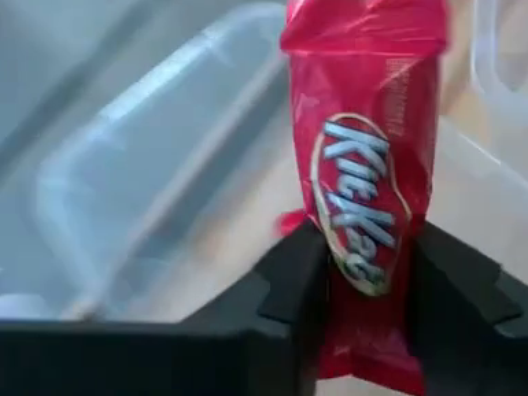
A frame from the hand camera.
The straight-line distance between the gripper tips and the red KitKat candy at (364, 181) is 3 cm.
